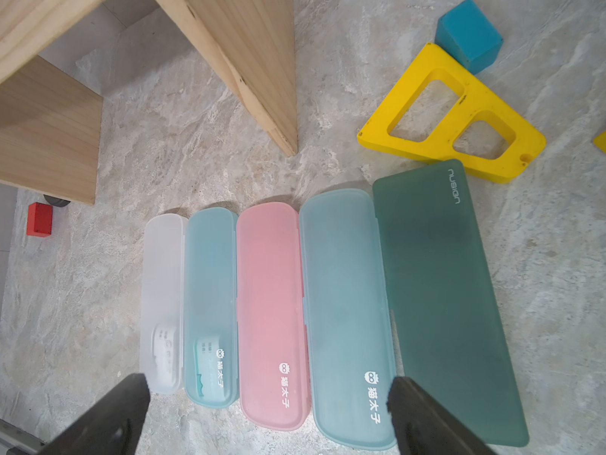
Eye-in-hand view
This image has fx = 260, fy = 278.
1. If a pan meant to centre the dark green case located at x=453, y=348 went the right way but far too far, which edge of the view would the dark green case located at x=453, y=348 drift toward, right or left?
Left
2. If the dark green case located at x=453, y=348 were slid sideways to the farther side edge of the photo, which edge would it reach, left or right?
Left
